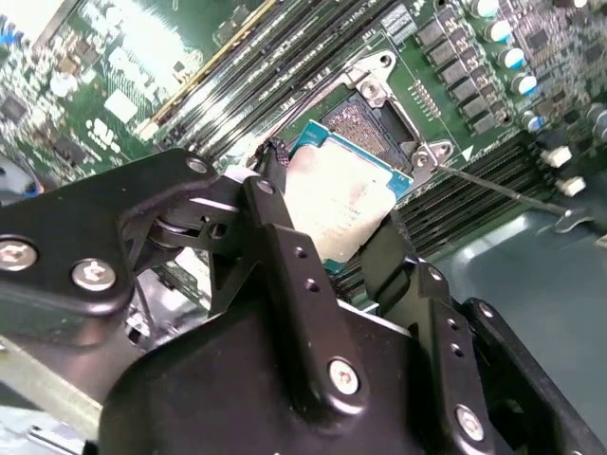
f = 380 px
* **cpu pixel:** (343,201)
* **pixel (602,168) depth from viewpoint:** 7.9 in
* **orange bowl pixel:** No orange bowl in this image
